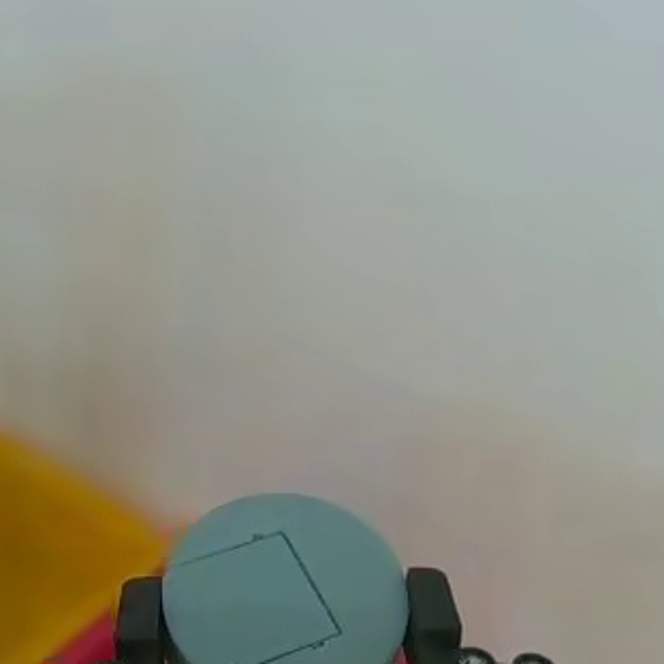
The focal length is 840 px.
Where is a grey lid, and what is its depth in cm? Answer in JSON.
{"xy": [282, 592], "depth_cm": 17.1}
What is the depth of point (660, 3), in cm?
21.5
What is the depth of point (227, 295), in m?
0.345
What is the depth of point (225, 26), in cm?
29.6
